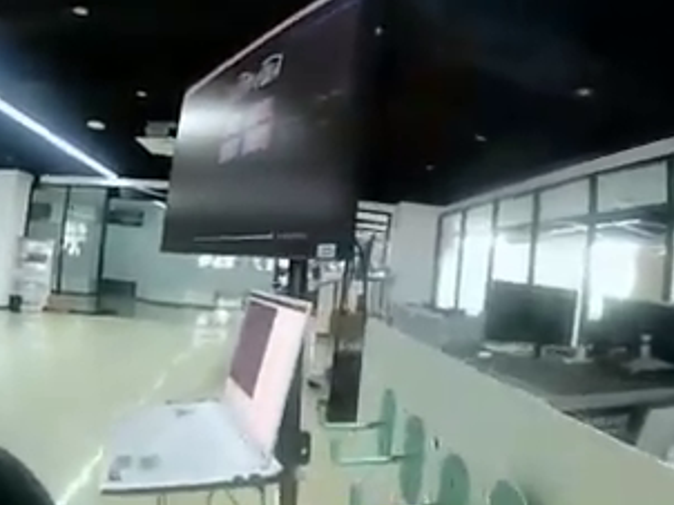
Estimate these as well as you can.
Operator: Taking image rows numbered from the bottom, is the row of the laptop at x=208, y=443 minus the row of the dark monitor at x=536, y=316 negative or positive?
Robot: Negative.
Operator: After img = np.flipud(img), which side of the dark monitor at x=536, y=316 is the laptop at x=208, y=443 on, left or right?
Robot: Left.
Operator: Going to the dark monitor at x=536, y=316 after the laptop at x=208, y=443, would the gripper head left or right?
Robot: Right.
